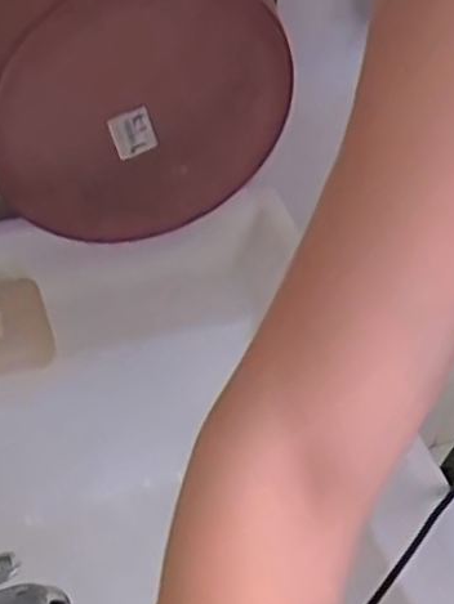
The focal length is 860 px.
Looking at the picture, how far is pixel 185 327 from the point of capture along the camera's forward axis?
0.77 meters

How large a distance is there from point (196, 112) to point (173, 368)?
0.682 feet

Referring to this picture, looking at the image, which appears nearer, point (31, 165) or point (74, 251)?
point (31, 165)

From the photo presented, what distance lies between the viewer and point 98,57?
60.3 centimetres

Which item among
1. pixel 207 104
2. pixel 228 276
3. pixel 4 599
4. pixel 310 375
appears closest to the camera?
pixel 310 375

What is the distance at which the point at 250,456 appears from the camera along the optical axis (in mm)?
344

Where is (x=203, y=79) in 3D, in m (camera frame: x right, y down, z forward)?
(-0.019, -0.172, 0.673)

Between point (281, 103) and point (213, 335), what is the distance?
19.9 centimetres

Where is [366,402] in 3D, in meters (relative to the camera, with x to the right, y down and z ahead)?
(0.053, 0.038, 0.327)

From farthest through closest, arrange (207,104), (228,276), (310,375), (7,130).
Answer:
(228,276), (207,104), (7,130), (310,375)

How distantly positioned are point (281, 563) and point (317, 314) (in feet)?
0.34

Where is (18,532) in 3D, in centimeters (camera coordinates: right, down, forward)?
(-15.4, 17.1, 62.9)

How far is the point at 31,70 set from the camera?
0.58 metres

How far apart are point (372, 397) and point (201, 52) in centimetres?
41.4

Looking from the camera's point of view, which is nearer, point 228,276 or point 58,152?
point 58,152

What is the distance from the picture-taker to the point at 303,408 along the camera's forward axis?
335mm

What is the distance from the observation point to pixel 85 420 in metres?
0.68

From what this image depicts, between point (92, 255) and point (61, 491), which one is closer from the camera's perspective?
point (61, 491)

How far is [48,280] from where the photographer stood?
706 mm

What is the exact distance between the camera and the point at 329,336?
1.080 feet

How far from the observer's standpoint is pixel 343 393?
32.8 cm

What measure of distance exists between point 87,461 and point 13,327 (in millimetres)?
119

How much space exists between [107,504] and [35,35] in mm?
348
